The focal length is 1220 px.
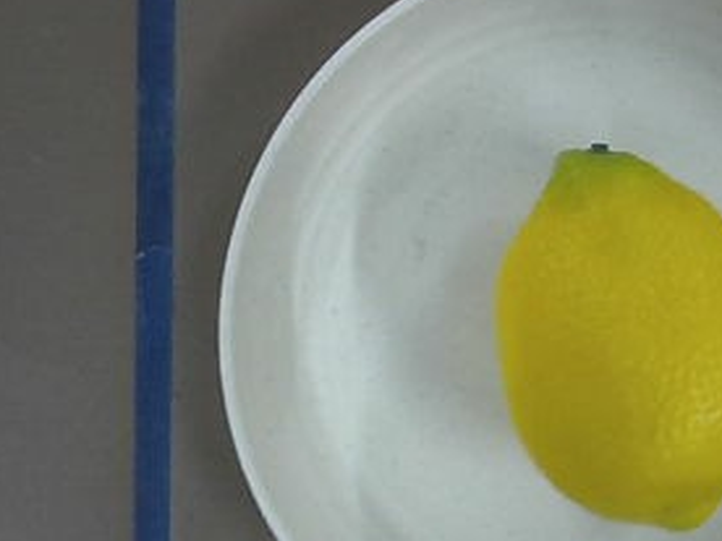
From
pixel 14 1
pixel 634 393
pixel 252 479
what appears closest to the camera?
pixel 634 393

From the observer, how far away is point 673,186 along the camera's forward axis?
284mm

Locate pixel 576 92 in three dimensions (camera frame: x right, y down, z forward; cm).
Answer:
(5.8, -4.8, 32.7)

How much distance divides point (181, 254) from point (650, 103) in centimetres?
13.3

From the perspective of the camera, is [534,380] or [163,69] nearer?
[534,380]

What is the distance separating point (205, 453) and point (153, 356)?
0.099ft

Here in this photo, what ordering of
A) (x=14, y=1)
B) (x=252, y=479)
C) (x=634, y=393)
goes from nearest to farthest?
(x=634, y=393) → (x=252, y=479) → (x=14, y=1)

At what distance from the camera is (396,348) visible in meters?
0.33

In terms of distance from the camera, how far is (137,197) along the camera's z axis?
33.1 centimetres

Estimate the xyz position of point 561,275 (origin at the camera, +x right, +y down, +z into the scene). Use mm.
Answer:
(46, 1, 276)

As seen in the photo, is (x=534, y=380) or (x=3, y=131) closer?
(x=534, y=380)

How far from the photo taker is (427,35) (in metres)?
0.31

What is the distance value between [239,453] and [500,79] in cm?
12.0

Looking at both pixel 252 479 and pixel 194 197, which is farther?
pixel 194 197

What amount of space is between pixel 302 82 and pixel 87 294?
0.267ft

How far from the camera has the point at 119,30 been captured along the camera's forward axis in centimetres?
32.8

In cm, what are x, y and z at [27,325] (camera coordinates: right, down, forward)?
(-9.0, 1.5, 33.2)

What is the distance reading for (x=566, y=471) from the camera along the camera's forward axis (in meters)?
0.28

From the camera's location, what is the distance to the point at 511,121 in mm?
327

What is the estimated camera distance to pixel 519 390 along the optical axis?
284 mm

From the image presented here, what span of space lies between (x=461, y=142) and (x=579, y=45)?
0.04m

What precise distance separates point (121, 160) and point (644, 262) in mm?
144

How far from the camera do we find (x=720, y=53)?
0.32m
